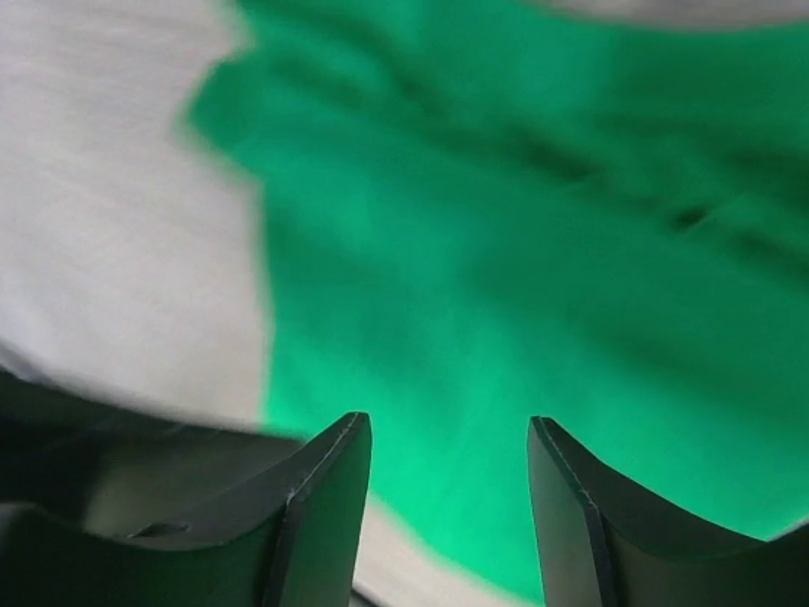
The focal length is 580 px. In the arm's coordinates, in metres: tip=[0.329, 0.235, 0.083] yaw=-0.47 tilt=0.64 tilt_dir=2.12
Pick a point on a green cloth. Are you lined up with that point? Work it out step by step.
Green cloth: pixel (647, 237)
Where the gripper would land, going straight down: (528, 345)
Gap right in the image ~ 0.028 m
Gap up in the image ~ 0.038 m
Image right, in the arm's axes = (cos(yaw), sin(yaw)) = (cos(-0.47), sin(-0.47)) = (0.892, -0.453)
Image up, in the arm's axes = (-sin(yaw), cos(yaw)) = (0.453, 0.892)
Move = gap right * image right + gap up * image up = 0.028 * (0.892, -0.453) + 0.038 * (0.453, 0.892) = (0.042, 0.021) m
Goal = tip + move = (0.329, 0.235) + (0.042, 0.021) = (0.371, 0.256) m
Length of the move = sqrt(0.042**2 + 0.021**2) = 0.047 m
Lined up (within 0.02 m)? 0.047 >= 0.02, so no
